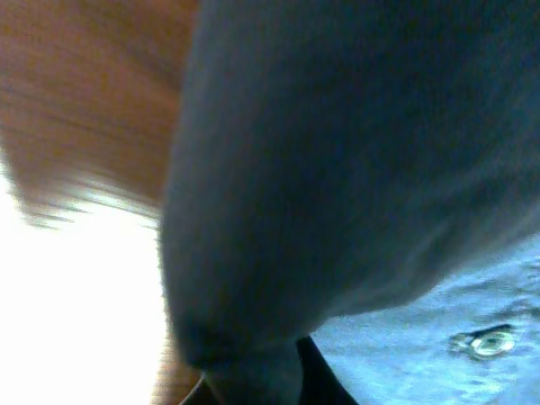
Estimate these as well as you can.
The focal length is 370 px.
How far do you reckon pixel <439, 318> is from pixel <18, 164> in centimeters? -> Somewhere around 16.1 centimeters.
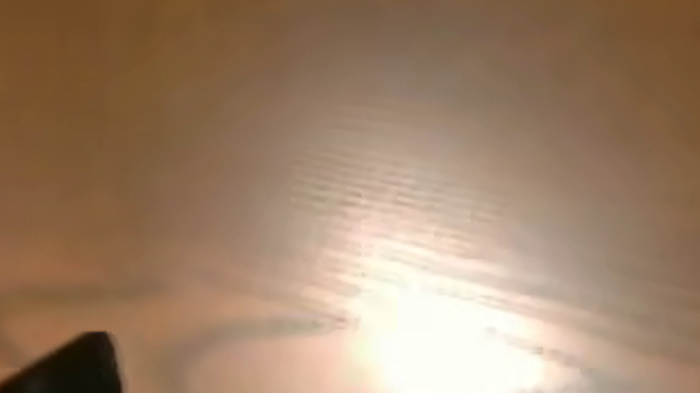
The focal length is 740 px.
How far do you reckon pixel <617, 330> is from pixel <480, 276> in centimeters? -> Somewhere around 5.3 centimeters.
